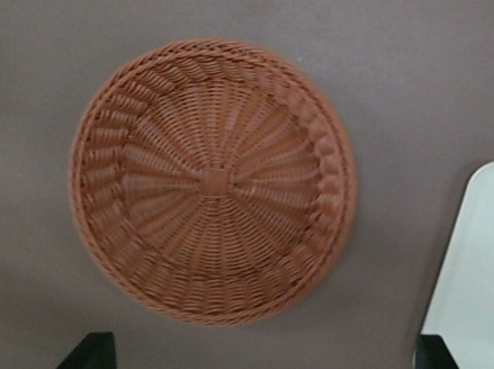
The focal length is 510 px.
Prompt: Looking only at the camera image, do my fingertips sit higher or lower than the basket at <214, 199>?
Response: Lower

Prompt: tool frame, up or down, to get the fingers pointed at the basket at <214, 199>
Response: Down

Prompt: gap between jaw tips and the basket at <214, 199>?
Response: Roughly 40.2cm

